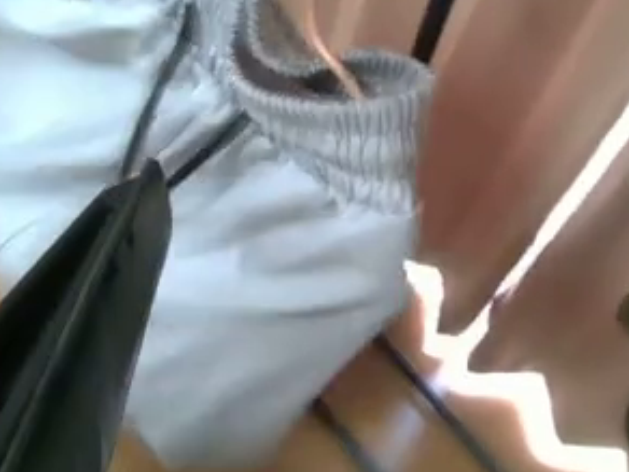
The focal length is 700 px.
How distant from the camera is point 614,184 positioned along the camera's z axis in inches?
29.39

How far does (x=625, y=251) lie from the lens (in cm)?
78.5

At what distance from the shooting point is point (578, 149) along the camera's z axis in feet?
2.499

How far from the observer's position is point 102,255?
0.382 ft

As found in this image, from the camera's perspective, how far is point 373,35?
908 mm

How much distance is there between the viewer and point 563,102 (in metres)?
0.732

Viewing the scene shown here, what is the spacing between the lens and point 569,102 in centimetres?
72.8
